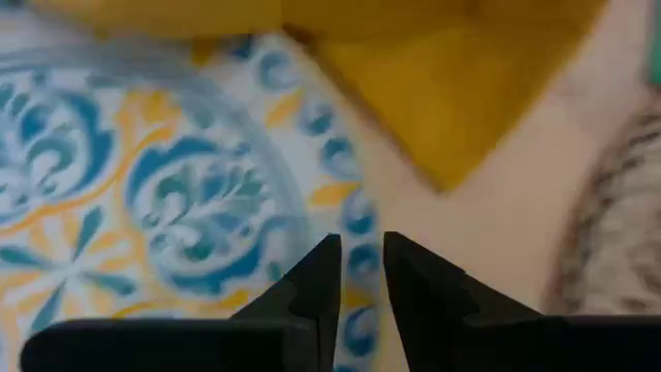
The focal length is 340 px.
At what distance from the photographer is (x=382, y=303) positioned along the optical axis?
128mm

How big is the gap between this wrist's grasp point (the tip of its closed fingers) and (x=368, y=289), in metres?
0.026

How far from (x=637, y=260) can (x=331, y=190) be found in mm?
158

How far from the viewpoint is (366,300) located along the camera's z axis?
126mm

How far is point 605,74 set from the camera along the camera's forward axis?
0.185 metres

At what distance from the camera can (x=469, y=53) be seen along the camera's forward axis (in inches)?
6.09

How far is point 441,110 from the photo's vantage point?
0.148m

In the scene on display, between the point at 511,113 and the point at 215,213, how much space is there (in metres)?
0.139

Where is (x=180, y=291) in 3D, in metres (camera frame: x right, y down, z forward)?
(-0.051, 0.034, 0.111)

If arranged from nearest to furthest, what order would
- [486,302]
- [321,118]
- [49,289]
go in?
1. [486,302]
2. [49,289]
3. [321,118]

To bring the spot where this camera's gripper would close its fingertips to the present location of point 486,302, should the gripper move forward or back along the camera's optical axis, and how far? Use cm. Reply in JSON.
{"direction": "back", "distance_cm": 4.8}

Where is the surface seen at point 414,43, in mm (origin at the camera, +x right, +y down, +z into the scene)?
(37, -66, 151)

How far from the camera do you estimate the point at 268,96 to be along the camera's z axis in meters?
0.130

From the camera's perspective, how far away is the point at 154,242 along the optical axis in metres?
0.111

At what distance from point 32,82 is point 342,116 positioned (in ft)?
0.360

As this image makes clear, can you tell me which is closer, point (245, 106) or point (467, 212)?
point (245, 106)

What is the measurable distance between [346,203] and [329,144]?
2.4cm

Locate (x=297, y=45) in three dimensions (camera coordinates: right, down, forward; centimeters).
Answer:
(-1.4, -5.9, 13.7)

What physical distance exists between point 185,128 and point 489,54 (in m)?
0.138

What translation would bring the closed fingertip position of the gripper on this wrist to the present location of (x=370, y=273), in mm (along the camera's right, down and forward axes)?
(4, 13, 19)

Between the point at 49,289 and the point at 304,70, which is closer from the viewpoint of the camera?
the point at 49,289

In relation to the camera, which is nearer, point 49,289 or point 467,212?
point 49,289

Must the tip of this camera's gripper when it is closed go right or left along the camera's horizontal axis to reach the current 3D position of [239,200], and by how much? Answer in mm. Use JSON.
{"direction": "left", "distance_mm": 44}

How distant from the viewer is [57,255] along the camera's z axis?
0.341 feet

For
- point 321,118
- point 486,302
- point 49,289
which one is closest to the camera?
point 486,302

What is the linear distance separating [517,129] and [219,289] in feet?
0.501

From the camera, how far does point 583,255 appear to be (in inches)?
6.13
